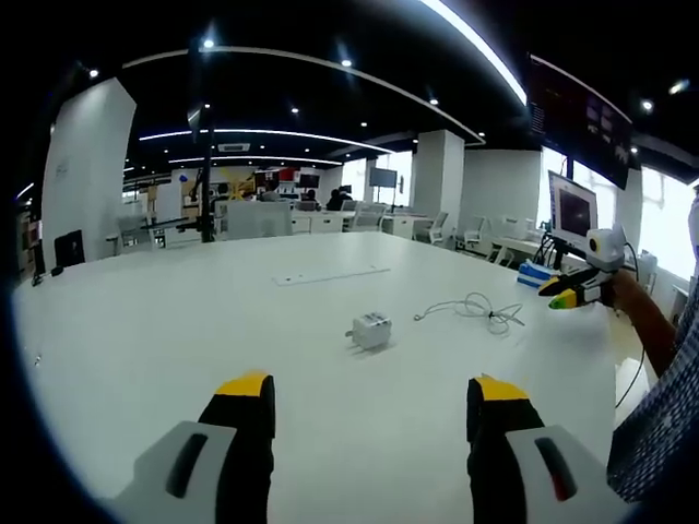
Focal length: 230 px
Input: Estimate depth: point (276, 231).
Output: ~1.50 m
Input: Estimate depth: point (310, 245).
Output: ~0.87 m
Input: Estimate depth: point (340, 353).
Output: ~0.27 m
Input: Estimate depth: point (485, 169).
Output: ~4.18 m
